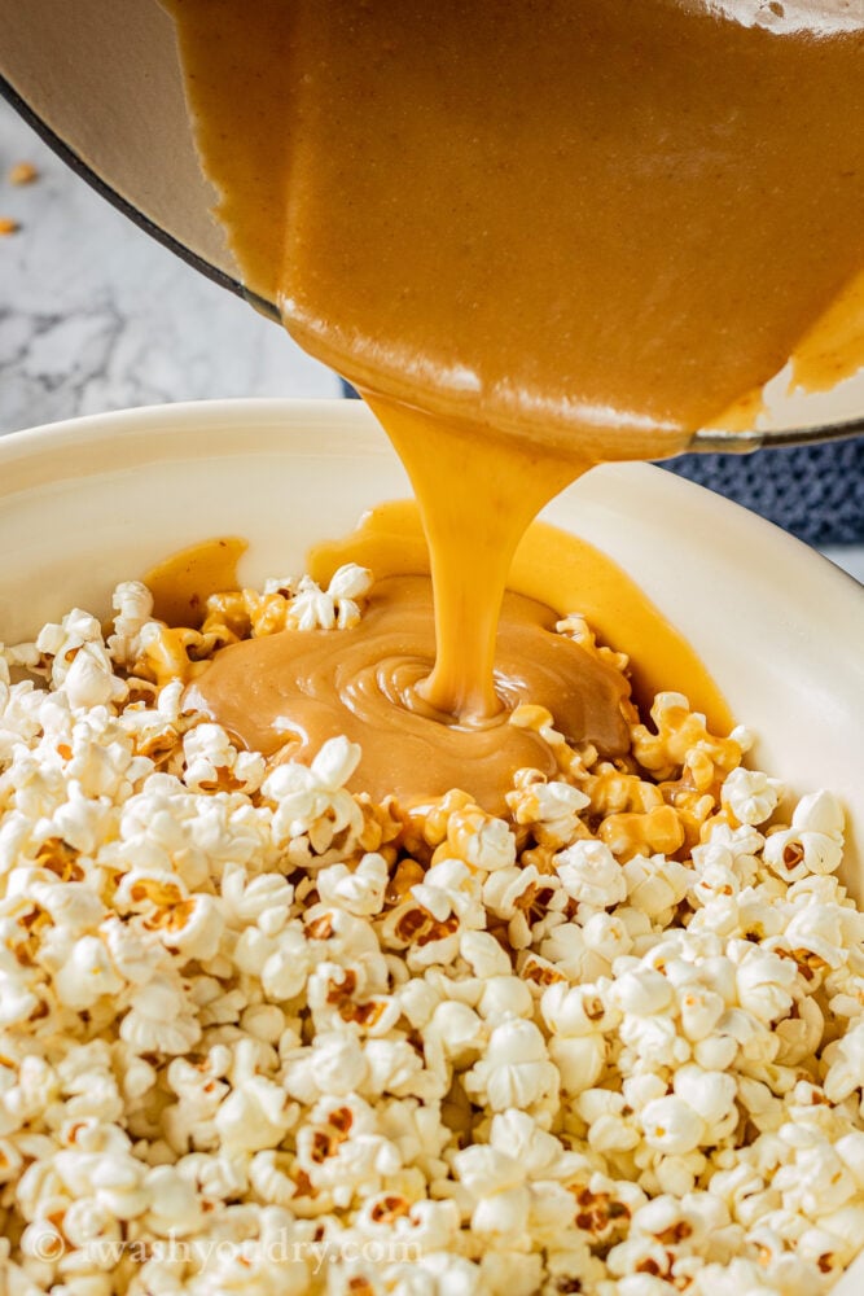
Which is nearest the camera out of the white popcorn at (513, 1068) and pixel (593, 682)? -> white popcorn at (513, 1068)
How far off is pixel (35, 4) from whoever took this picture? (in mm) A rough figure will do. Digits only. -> 668
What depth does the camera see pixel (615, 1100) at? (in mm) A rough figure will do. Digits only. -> 659
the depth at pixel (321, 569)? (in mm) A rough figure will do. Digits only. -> 825
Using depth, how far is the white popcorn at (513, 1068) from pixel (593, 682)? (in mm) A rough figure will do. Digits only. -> 175
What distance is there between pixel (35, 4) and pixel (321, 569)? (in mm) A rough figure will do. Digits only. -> 230
